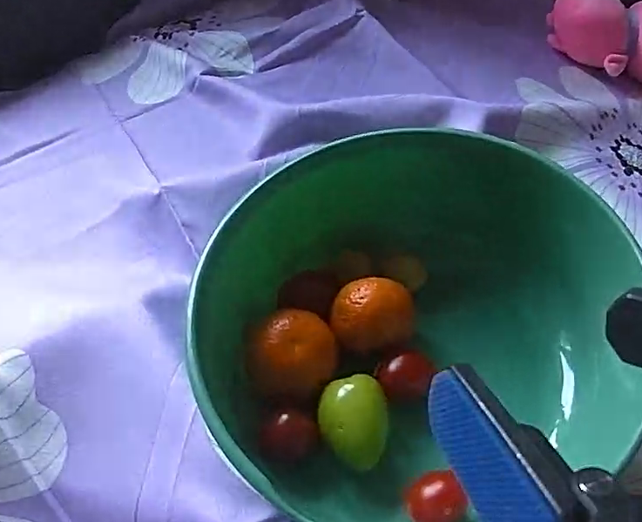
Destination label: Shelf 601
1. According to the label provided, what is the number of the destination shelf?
Shelf 601
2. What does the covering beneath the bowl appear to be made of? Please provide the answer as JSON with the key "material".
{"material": "fabric"}
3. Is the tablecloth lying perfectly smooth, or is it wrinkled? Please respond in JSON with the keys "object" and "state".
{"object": "tablecloth", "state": "wrinkled"}
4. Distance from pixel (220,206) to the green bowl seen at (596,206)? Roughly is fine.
9 inches.
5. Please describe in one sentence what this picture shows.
A gripper with a blue pad reaches into a green bowl holding orange, red and green produce, which rests on a purple floral cloth.
